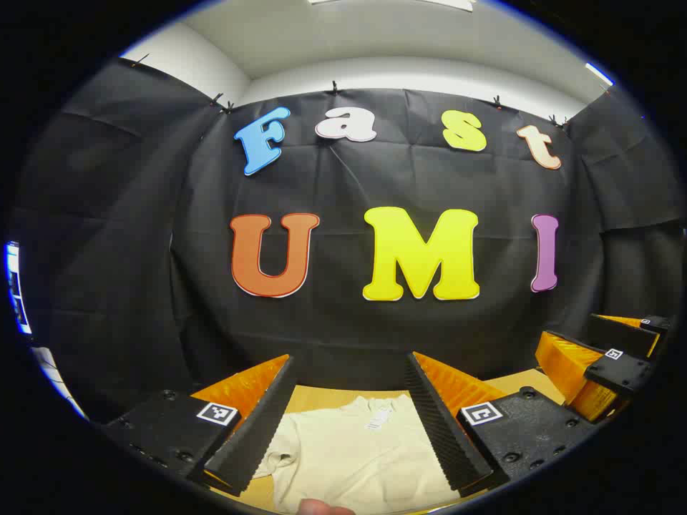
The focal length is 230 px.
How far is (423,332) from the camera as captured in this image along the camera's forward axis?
1.648 feet

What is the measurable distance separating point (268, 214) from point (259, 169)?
14.4cm

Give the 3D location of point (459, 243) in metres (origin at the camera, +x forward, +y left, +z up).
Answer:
(0.490, -0.274, 0.039)

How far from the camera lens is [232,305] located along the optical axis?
53.4cm

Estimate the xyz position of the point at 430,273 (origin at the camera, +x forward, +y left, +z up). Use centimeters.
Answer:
(49.3, -19.8, -4.1)

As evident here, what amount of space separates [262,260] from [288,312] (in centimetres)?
15.6

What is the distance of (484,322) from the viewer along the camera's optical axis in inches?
19.01

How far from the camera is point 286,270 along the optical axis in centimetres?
51.7

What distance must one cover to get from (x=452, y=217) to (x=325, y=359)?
1.648 ft

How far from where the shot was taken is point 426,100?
49.1 cm

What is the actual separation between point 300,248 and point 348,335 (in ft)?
0.85

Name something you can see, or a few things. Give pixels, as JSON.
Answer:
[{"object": "tan table", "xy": [323, 396]}, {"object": "cream T-shirt", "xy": [359, 453]}]

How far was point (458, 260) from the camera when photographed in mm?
490

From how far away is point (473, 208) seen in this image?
483 mm

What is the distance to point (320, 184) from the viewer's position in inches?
20.08
